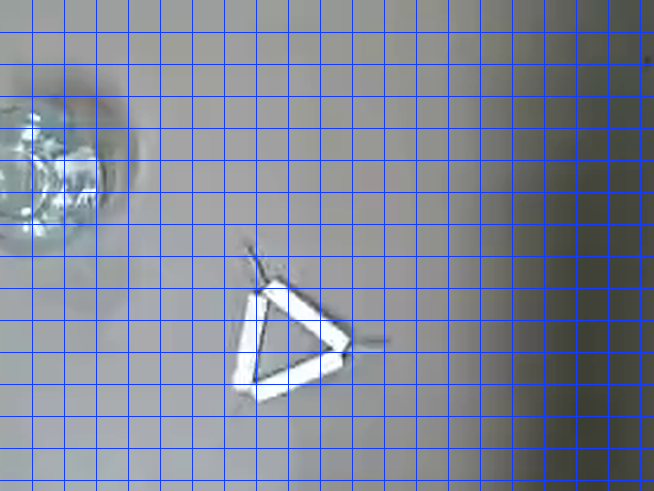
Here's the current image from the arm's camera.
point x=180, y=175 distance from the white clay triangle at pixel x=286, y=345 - 11.3 centimeters
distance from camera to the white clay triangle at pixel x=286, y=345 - 52.9 centimeters
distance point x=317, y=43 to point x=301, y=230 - 10.1 centimeters
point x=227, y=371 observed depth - 53.1 centimeters
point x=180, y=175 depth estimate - 52.2 centimeters
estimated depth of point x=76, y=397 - 53.5 centimeters
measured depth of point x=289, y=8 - 51.3 centimeters
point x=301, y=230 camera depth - 52.3 centimeters
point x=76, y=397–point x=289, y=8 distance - 25.3 centimeters
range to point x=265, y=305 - 52.6 centimeters
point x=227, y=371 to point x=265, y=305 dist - 4.5 centimeters
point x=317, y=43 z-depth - 51.4 centimeters
